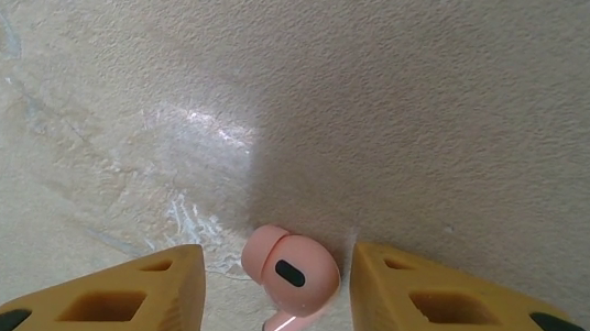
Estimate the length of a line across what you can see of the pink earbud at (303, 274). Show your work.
True size: about 1.6 cm
Edges: (264, 287), (336, 264)
Size in the image = sqrt((336 - 264)^2 + (287 - 264)^2) = 76 px
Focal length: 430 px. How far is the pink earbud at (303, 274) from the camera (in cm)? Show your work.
Distance = focal length * true size / size in the image = 430 * 1.6 / 76 = 9.1 cm
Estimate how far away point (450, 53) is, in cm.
7.2
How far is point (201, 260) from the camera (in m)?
0.090
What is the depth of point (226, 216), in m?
0.104
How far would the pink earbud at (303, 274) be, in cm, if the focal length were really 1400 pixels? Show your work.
Distance = focal length * true size / size in the image = 1400 * 1.6 / 76 = 29.5 cm
